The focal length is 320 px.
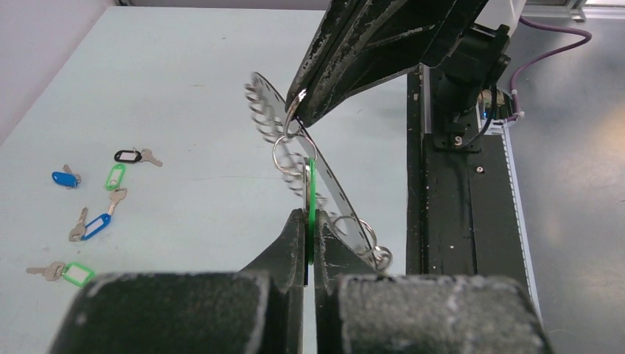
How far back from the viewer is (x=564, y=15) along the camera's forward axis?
628 millimetres

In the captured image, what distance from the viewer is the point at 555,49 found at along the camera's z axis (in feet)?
1.91

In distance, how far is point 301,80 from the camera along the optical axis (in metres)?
0.12

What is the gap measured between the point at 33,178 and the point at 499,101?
0.78 metres

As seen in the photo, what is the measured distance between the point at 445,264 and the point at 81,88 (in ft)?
2.35

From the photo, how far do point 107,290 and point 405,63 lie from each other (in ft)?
0.51

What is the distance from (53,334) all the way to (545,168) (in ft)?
2.31

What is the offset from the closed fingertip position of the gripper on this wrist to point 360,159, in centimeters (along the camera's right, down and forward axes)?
(7.2, -4.7, 34.6)

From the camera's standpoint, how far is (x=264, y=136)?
20.58 inches

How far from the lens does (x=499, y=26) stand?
0.39 m

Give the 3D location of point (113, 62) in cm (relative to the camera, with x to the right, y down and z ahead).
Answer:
(-41.5, -23.8, 64.9)

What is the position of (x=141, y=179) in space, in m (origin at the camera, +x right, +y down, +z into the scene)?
(-0.275, 0.003, 0.502)

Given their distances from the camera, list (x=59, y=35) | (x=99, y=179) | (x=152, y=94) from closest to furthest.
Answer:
(x=99, y=179) < (x=152, y=94) < (x=59, y=35)

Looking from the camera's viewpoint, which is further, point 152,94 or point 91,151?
point 152,94

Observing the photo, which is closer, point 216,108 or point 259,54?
point 216,108

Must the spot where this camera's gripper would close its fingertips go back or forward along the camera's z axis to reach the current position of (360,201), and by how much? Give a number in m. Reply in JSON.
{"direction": "forward", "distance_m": 0.310}

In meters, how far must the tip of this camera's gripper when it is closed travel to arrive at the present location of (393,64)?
0.08

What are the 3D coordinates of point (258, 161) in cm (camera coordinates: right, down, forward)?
(-9.0, -2.5, 50.4)

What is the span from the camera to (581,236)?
0.41 metres

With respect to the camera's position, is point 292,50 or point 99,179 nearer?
point 99,179

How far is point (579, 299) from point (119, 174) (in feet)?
2.18

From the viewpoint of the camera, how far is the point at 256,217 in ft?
1.50

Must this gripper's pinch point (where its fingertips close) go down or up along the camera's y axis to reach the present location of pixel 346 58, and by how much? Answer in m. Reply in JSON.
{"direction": "up", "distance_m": 0.062}

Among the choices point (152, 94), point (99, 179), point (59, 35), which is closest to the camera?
point (99, 179)

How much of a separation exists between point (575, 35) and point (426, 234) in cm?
52.2

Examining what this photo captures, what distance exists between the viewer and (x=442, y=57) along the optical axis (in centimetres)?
16.0

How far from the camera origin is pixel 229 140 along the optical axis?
529 mm
